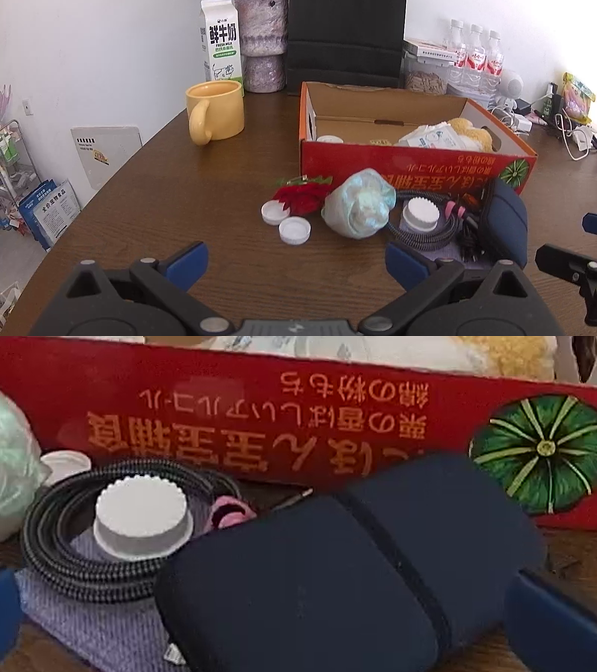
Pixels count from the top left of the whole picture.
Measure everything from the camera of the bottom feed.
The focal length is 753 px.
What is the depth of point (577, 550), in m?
0.290
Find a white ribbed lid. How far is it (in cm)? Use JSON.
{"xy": [144, 519], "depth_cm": 28.9}
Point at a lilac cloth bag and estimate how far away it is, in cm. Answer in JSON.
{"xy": [104, 635], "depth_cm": 25.2}
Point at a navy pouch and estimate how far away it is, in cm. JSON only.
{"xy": [346, 594], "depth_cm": 22.0}
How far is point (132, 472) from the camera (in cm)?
32.8
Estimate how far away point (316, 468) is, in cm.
31.8
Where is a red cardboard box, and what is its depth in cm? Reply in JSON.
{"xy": [265, 413], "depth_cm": 30.9}
